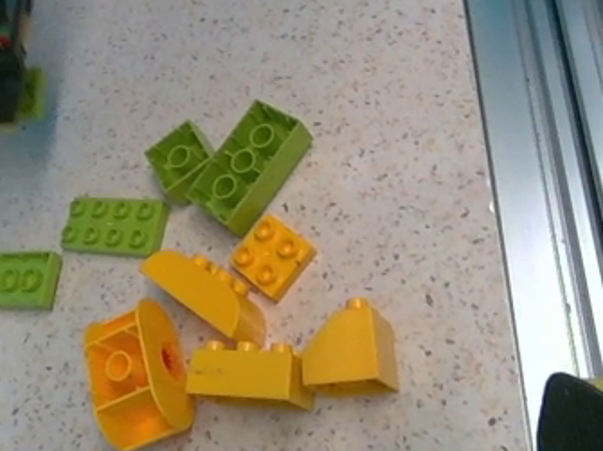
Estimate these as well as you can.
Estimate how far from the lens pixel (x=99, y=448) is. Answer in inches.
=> approx. 13.7 in
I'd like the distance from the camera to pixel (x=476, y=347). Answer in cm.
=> approx. 30.5 cm
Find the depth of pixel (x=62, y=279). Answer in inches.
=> approx. 15.5 in
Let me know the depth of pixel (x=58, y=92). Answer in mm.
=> approx. 454 mm
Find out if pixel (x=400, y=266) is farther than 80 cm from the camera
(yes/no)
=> no
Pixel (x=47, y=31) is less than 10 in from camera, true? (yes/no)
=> no
